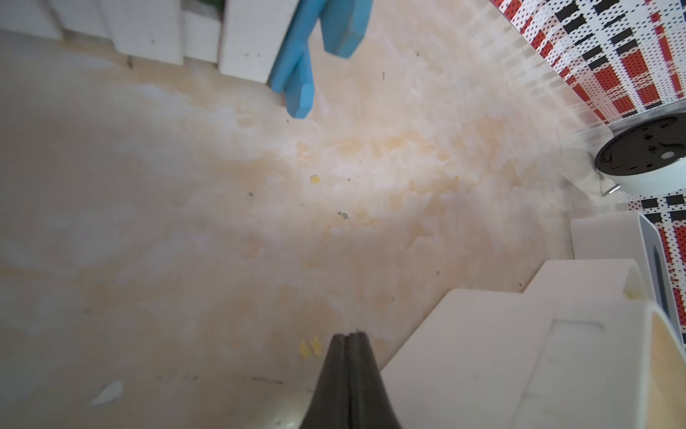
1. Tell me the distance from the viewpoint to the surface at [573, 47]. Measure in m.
Approximately 0.400 m.
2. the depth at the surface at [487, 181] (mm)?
Approximately 211 mm.
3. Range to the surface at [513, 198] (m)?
Approximately 0.234 m.
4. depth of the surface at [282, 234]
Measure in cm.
Approximately 10.7 cm.
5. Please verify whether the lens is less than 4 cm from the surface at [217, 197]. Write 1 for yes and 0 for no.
0
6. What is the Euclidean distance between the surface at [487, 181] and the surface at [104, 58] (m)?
Approximately 0.244 m.
